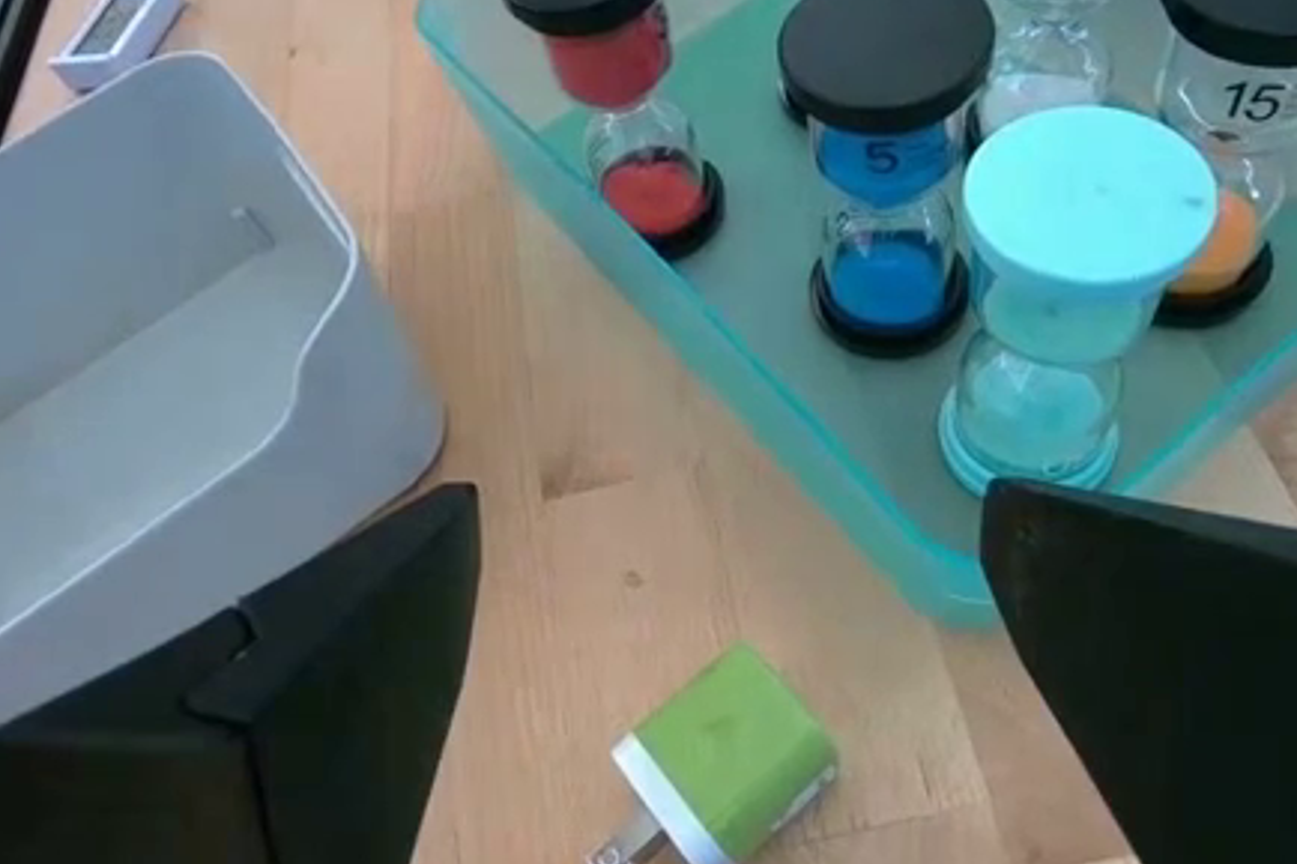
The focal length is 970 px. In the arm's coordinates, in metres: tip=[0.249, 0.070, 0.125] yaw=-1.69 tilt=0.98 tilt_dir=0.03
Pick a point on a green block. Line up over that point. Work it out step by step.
Green block: at (718, 760)
Going straight down, the gripper lands at: (825, 756)
Offset right in the image ≈ -0.022 m
Offset up in the image ≈ -0.002 m
Image right, in the arm's axes = (cos(yaw), sin(yaw)) = (cos(-1.69), sin(-1.69)) = (-0.119, -0.993)
Image up, in the arm's axes = (-sin(yaw), cos(yaw)) = (0.993, -0.119)
Move = offset right × image right + offset up × image up = -0.022 × (-0.119, -0.993) + (-0.002) × (0.993, -0.119) = (0.001, 0.022) m
New position = tip + move = (0.249, 0.070) + (0.001, 0.022) = (0.250, 0.092) m
Length of the move = √(0.001² + 0.022²) = 0.022 m
Already lined up (within 0.02 m)? 0.022 ≥ 0.02, so no
